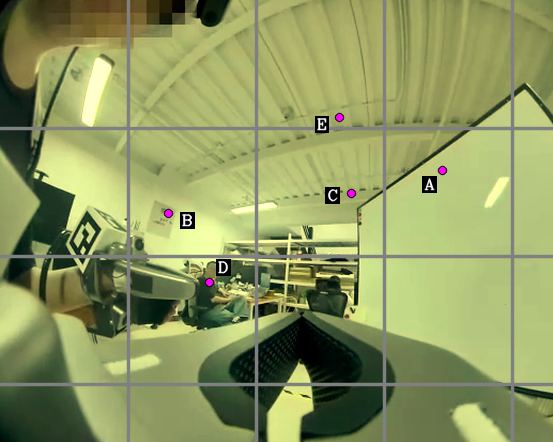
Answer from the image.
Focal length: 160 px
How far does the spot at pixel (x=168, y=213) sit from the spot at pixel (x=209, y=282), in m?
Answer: 1.60
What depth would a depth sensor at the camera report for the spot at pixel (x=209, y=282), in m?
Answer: 2.09
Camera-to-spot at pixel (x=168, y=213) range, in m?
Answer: 2.79
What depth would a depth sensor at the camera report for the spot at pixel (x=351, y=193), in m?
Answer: 2.95
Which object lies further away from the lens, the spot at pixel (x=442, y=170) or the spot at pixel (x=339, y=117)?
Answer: spot at pixel (x=339, y=117)
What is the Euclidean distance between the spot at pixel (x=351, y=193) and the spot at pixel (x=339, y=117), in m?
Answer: 1.70
